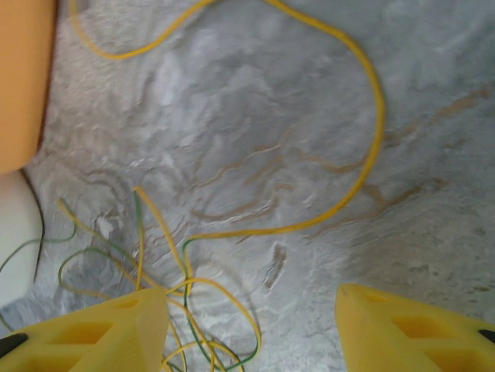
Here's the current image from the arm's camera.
You point straight at the knot seen at [194, 311] after moving 3.2 centimetres left and 6.6 centimetres down.
Ignoring sideways offset, the knot seen at [194, 311] is ahead of the fingertips along the gripper's axis by 5.6 centimetres.
